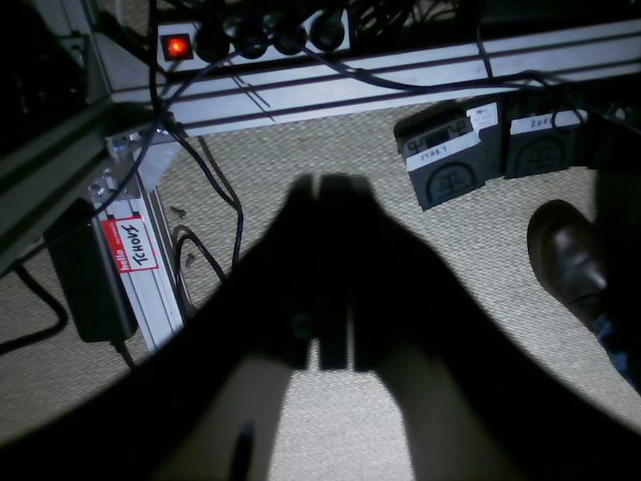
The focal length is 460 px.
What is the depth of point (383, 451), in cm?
93.5
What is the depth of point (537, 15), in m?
0.48
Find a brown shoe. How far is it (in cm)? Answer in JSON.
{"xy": [564, 251], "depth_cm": 70.0}
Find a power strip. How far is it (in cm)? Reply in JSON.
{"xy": [177, 35], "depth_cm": 47.7}
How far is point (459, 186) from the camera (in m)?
0.63
